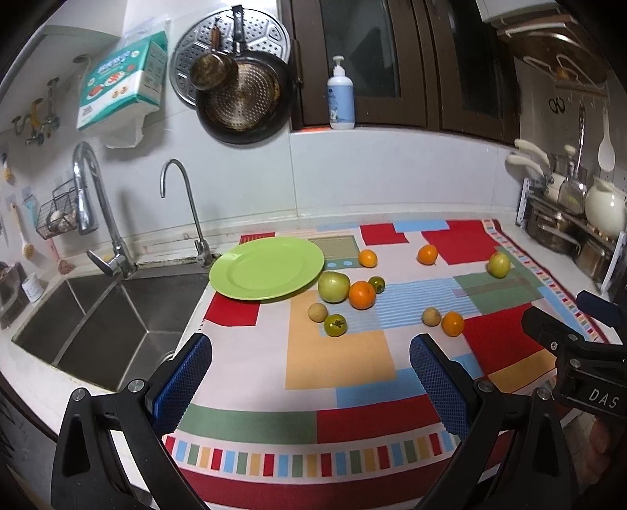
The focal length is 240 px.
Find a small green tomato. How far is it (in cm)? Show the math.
Location: (335, 325)
Opposite edges: (323, 328), (347, 322)
Apparent size = sqrt((347 - 323)^2 + (328 - 322)^2) = 25 px
Real size: about 3.1 cm
Distance from the camera = focal length * real size / apparent size = 240 * 3.1 / 25 = 29.8 cm
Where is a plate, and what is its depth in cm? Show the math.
Location: (267, 271)
Opposite edges: (209, 278), (325, 259)
Apparent size = sqrt((325 - 209)^2 + (278 - 259)^2) = 118 px
Real size: about 22.0 cm
Distance from the camera = focal length * real size / apparent size = 240 * 22.0 / 118 = 44.7 cm
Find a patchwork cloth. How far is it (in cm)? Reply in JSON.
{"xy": [337, 365], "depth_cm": 26.9}
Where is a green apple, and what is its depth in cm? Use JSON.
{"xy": [333, 286], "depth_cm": 34.6}
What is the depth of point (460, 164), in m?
0.514
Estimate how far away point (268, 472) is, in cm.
16.1
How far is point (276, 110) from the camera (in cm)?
42.1
